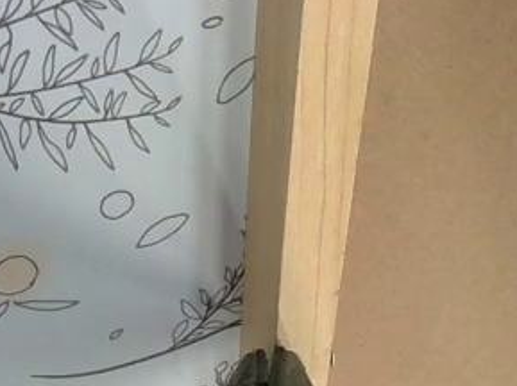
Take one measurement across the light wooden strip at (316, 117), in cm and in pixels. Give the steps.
Physical size ~ 2.1 cm
Endpoints: (252, 113), (361, 120)
Size in the image = sqrt((361 - 252)**2 + (120 - 113)**2) = 109 px
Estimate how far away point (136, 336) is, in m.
0.147
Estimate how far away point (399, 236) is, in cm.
16.3
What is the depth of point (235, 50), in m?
0.126
